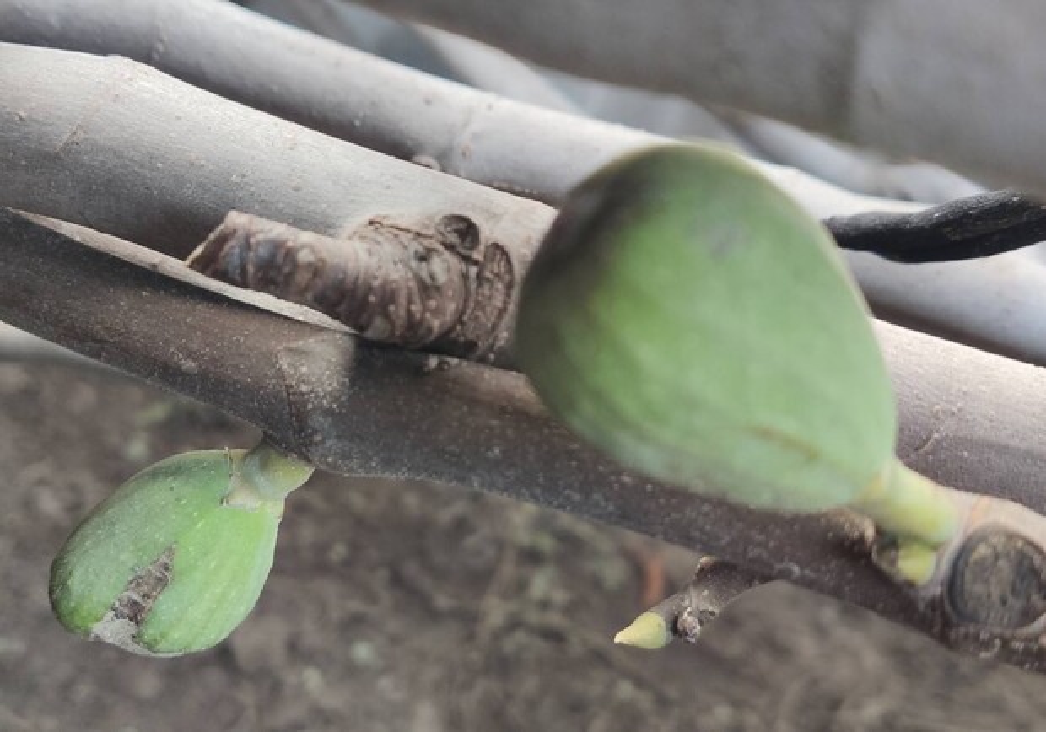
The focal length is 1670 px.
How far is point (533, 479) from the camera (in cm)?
22.0
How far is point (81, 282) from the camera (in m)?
0.239
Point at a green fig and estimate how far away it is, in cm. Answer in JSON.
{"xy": [716, 341], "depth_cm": 18.0}
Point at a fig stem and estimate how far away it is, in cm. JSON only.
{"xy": [910, 506], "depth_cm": 20.3}
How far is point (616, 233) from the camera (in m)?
0.181
